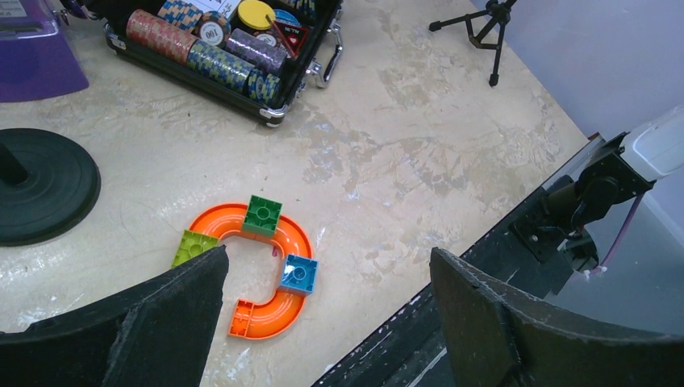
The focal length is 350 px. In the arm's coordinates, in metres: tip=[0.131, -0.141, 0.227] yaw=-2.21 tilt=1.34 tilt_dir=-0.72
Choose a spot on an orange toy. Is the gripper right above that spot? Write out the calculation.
Orange toy: at (262, 320)
Going straight down, the gripper lands at: (257, 320)
Gap right in the picture ~ 0.004 m
Gap up in the picture ~ 0.001 m
Picture right, in the arm's axes = (cos(yaw), sin(yaw)) = (cos(-2.21), sin(-2.21)) = (-0.597, -0.803)
Picture up, in the arm's axes = (-sin(yaw), cos(yaw)) = (0.803, -0.597)
Move = gap right * picture right + gap up * picture up = 0.004 * (-0.597, -0.803) + 0.001 * (0.803, -0.597) = (-0.002, -0.004) m
New position = tip + move = (0.131, -0.141) + (-0.002, -0.004) = (0.129, -0.145) m
Length of the move = sqrt((-0.002)**2 + (-0.004)**2) = 0.004 m
Lined up (within 0.02 m)? 0.004 < 0.02, so yes
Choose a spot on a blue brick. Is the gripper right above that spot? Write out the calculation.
Blue brick: at (298, 273)
Going straight down, the gripper lands at: (257, 320)
Gap right in the picture ~ 0.031 m
Gap up in the picture ~ 0.043 m
Picture right, in the arm's axes = (cos(yaw), sin(yaw)) = (cos(-2.21), sin(-2.21)) = (-0.597, -0.803)
Picture up, in the arm's axes = (-sin(yaw), cos(yaw)) = (0.803, -0.597)
Move = gap right * picture right + gap up * picture up = 0.031 * (-0.597, -0.803) + 0.043 * (0.803, -0.597) = (0.016, -0.051) m
New position = tip + move = (0.131, -0.141) + (0.016, -0.051) = (0.147, -0.192) m
Length of the move = sqrt(0.016**2 + (-0.051)**2) = 0.053 m
Lined up (within 0.02 m)? 0.053 >= 0.02, so no
